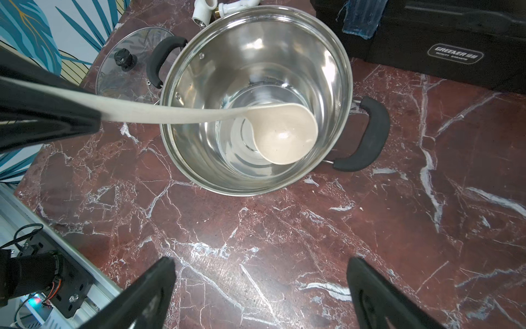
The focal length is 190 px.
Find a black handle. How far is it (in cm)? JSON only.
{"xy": [366, 154], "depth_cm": 18.9}
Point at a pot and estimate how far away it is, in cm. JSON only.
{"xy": [267, 55], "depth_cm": 31.2}
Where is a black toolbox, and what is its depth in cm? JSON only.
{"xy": [461, 40], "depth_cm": 23.9}
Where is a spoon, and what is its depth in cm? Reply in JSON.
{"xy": [283, 124], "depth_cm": 23.6}
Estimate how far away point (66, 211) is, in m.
0.410
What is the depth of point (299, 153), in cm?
24.4
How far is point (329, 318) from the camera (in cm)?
26.4
